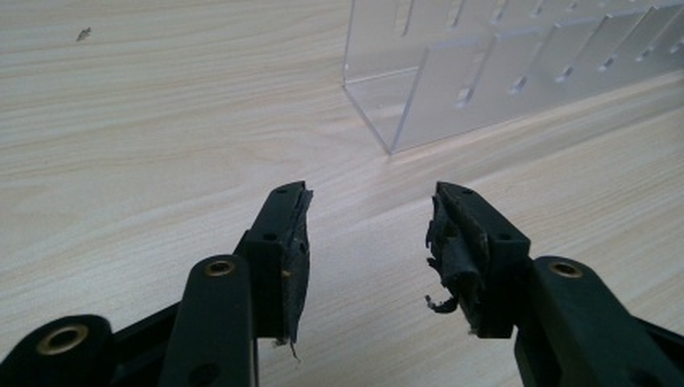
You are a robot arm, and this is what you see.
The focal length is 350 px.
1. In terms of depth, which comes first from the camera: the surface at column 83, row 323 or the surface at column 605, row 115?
The surface at column 83, row 323
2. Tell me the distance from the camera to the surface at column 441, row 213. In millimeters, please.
100 millimetres
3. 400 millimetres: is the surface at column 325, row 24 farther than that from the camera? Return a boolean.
False
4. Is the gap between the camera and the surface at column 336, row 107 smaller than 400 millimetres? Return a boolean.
True
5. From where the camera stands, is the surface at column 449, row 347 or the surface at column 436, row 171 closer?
The surface at column 449, row 347
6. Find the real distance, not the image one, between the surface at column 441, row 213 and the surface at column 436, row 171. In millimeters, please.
102 millimetres
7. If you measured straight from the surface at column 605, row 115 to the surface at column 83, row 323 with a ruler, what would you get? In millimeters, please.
308 millimetres
